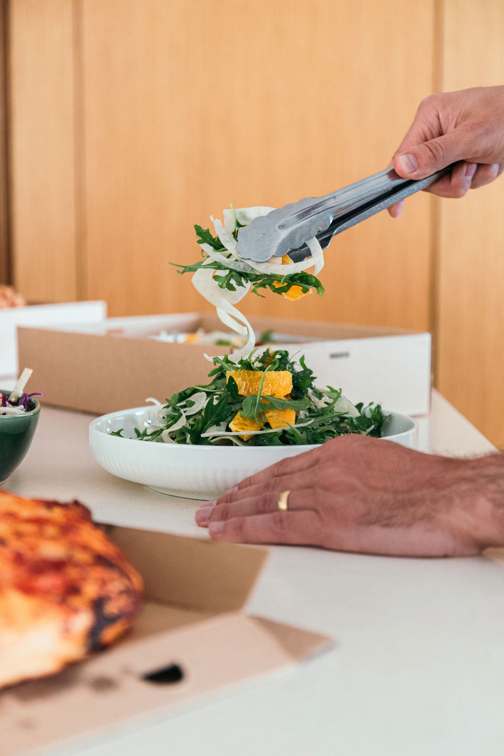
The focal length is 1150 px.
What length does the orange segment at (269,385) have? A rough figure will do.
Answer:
Roughly 2 inches at its longest.
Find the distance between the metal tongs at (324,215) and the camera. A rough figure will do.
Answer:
Roughly 34 inches from the viewpoint.
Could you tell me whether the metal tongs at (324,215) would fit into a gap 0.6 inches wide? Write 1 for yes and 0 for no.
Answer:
0
